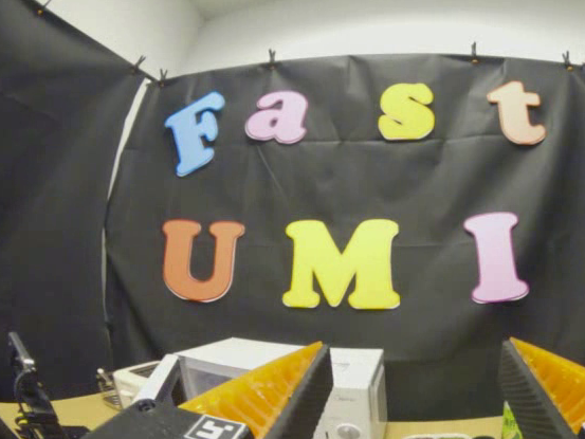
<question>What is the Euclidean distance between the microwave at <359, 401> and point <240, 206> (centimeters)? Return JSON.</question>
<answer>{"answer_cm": 76.9}</answer>
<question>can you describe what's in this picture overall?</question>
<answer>it's a view past a gripper with dark and orange fingers, looking over a tabletop with a boxy white appliance on it. behind that, black cloth is clipped up as a backdrop, with big colourful letters stuck on it. a bit of pale wall and ceiling shows above the cloth.</answer>
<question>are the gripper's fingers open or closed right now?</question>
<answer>open, spread apart</answer>
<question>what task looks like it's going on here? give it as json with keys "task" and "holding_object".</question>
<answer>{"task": "unclear, the open gripper is facing a table with a white appliance on it", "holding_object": false}</answer>
